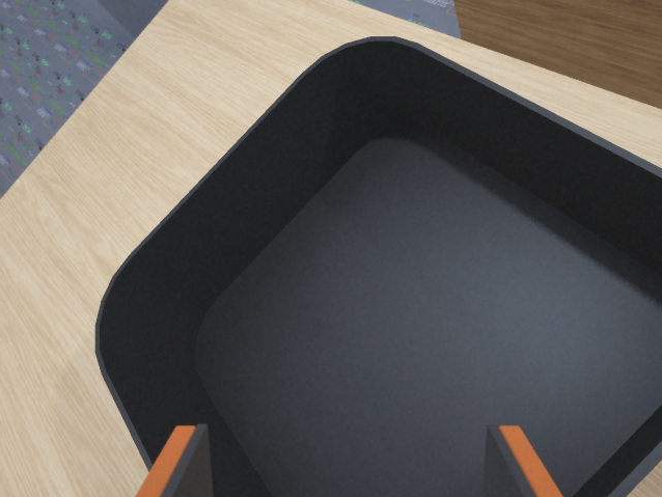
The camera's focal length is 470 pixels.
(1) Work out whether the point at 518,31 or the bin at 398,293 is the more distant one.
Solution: The point at 518,31
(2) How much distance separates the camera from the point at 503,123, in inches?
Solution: 8.8 in
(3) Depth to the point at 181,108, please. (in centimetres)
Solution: 41.7 cm
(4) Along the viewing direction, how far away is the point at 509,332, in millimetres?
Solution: 242 mm
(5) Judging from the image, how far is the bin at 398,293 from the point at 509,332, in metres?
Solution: 0.063 m
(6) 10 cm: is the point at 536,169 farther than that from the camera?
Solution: Yes
